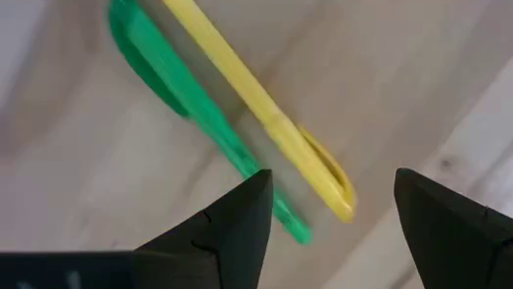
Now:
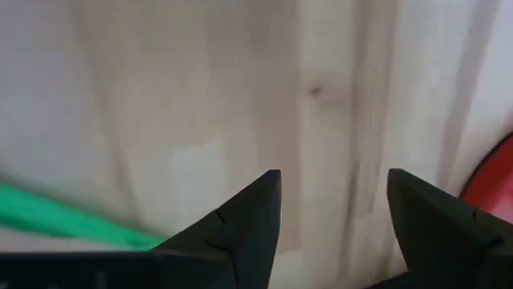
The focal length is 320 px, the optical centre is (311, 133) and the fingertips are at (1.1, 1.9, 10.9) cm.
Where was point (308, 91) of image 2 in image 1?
[441, 160]
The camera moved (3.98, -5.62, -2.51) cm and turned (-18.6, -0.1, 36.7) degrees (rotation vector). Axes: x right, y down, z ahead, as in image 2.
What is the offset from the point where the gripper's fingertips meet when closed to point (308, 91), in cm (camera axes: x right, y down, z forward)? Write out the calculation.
Same point in image 1: (441, 160)
Lens distortion: small
Corrected for the turn = (441, 160) rotated by (18.6, 0.1, -36.7) degrees = (406, -29)
Shift in y = -29 - 91 = -120 px
Pixels from centre = -29 - 133 = -162 px
Depth = (focal length * move down - pixels from centre * move ahead) / shift = (320 * (-5.62) - (-162) * (-2.51)) / (-120) = (-1798.4 - 406.62) / (-120) = -2205.02 / (-120) = 18.4 cm
Right of the camera = (x - centre x) * depth / focal length = (308 - 311) * 18.4 / 320 = -0.2 cm
Down from the camera = (y - centre y) * depth / focal length = (91 - 133) * 18.4 / 320 = -2.4 cm
From the fingertips = (right, down, depth) - fingertips = (-0.2, -2.4, 18.4) - (1.1, 1.9, 10.9) = (-1.3, -4.3, 7.5) cm
Between the fingers? no
